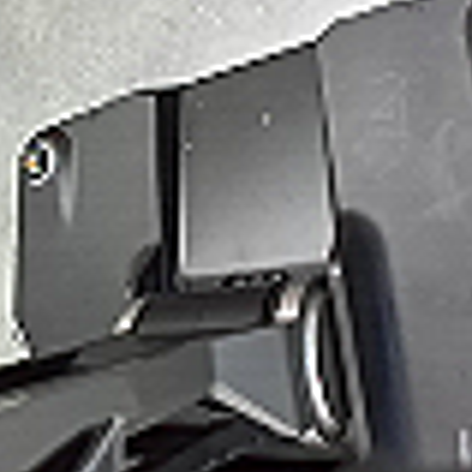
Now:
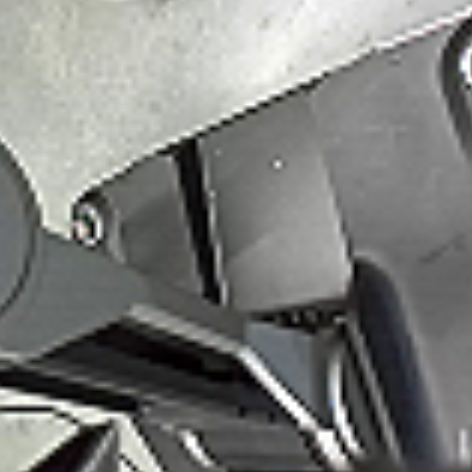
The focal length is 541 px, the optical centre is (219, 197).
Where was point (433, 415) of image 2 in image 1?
[407, 391]
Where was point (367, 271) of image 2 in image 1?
[354, 225]
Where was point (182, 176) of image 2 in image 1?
[159, 120]
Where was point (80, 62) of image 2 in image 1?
[61, 27]
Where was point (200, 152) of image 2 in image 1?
[181, 103]
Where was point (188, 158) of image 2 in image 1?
[168, 105]
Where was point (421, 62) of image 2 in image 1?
[446, 13]
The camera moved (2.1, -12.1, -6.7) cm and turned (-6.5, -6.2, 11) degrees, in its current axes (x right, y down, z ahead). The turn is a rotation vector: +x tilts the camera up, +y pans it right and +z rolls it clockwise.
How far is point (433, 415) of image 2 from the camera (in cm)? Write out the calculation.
In image 1: (407, 391)
Lens distortion: small
With the camera's turn undone = (407, 391) rotated by (6.5, 6.2, -11) degrees = (497, 287)
Parallax in y = 287 − 415 = -128 px
Pixels from centre = 287 − 197 = 90 px
Depth = (focal length × move down − pixels from centre × move ahead) / parallax = (541 × (-12.1) − 90 × (-6.7)) / (-128) = (-6546.1 − (-603)) / (-128) = -5943.1 / (-128) = 46.4 cm
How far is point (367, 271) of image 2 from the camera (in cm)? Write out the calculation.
In image 1: (354, 225)
Lens distortion: small
With the camera's turn undone = (354, 225) rotated by (6.5, 6.2, -11) degrees = (415, 131)
Parallax in y = 131 − 271 = -140 px
Pixels from centre = 131 − 197 = -66 px
Depth = (focal length × move down − pixels from centre × move ahead) / parallax = (541 × (-12.1) − (-66) × (-6.7)) / (-140) = (-6546.1 − 442.2) / (-140) = -6988.3 / (-140) = 49.9 cm
